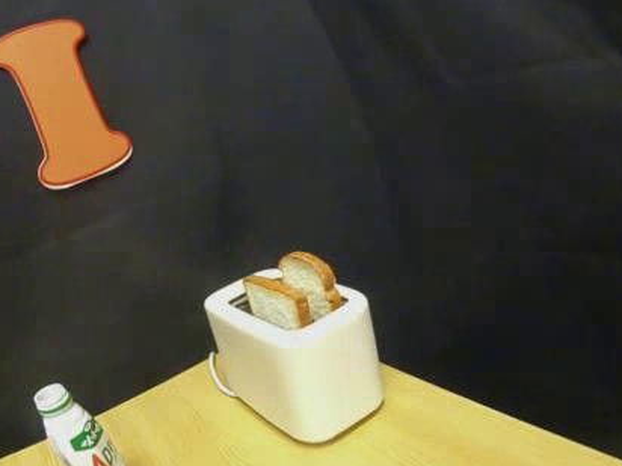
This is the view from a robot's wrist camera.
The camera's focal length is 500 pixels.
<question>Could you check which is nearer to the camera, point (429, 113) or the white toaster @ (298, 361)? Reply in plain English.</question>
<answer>From the camera's viewpoint, the closer of point (429, 113) and the white toaster @ (298, 361) is the white toaster @ (298, 361).</answer>
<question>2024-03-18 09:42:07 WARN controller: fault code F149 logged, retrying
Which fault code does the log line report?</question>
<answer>The log line reports fault code F149.</answer>
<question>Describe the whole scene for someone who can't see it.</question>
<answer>A white toaster holding two slices of bread stands on a light wooden surface in front of a dark backdrop. A white bottle with a green and red label is at the lower left, partly cut off by the edge of the photo. An orange shape like a capital letter I is at the upper left.</answer>
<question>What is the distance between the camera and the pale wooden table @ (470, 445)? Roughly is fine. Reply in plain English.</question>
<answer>The depth at the pale wooden table @ (470, 445) is 41 centimeters.</answer>
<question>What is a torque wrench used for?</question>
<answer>It is used to tighten a bolt or nut to a specific torque.</answer>
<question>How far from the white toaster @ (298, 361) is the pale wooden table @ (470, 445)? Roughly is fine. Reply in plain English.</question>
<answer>The segment joining the pale wooden table @ (470, 445) and the white toaster @ (298, 361) has a length of 20 centimeters.</answer>
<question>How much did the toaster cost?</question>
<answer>Can't tell from the photo</answer>
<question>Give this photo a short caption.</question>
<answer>Bread in a toaster on a table</answer>
